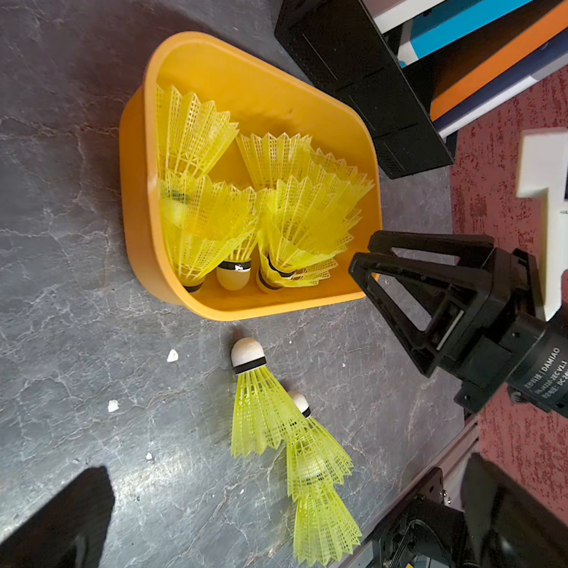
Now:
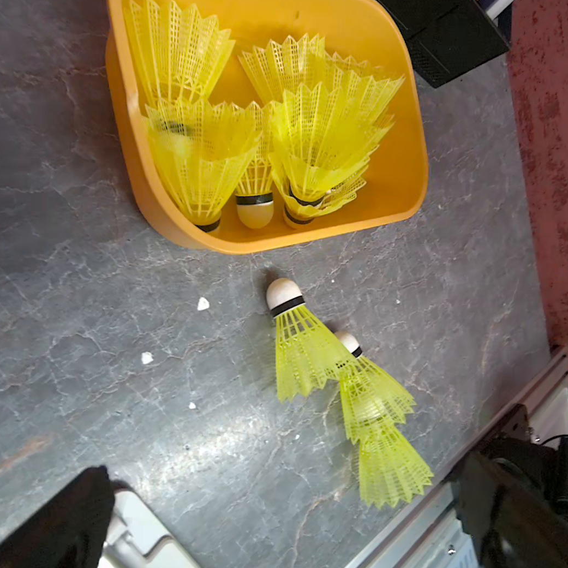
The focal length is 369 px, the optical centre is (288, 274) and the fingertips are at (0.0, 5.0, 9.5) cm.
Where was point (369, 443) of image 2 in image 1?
[308, 501]
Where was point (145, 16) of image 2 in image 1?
[168, 100]
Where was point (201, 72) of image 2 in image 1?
[207, 153]
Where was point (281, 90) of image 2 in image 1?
[273, 176]
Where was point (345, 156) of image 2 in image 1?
[320, 239]
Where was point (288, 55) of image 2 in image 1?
[281, 147]
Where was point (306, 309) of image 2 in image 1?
[267, 369]
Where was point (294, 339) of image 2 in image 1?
[252, 396]
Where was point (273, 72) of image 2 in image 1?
[265, 158]
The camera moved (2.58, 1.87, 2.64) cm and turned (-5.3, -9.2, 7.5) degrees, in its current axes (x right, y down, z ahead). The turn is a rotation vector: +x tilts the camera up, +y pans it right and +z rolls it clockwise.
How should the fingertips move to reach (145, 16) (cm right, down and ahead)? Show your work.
Match in image 1: (168, 100)
Lens distortion: small
Without the rotation = (168, 100) rotated by (5.3, 9.2, -7.5) degrees = (203, 79)
Shift in y = 79 - 16 = 63 px
Pixels from centre = 79 - 274 = -195 px
Depth = (focal length × move down - pixels from centre × move ahead) / shift = (369 × 1.87 - (-195) × 2.64) / 63 = (690.03 - (-514.8)) / 63 = 1204.83 / 63 = 19.1 cm
Right of the camera ≈ -7.3 cm
Down from the camera ≈ -12.6 cm
Offset = (right, down, depth) - fingertips = (-7.3, -12.6, 19.1) - (0.0, 5.0, 9.5) = (-7.3, -17.6, 9.6) cm
Is that point where the fingertips would close? no
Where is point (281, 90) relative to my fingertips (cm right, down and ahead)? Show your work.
Match in image 1: (273, 176)
Lens distortion: small, but non-square pixels can throw off triangulation
Depth ≈ 26.3 cm
Right of the camera ≈ -0.5 cm
Down from the camera ≈ -12.3 cm
Offset = (right, down, depth) - fingertips = (-0.5, -12.3, 26.3) - (0.0, 5.0, 9.5) = (-0.5, -17.3, 16.8) cm
Is that point where the fingertips would close? no
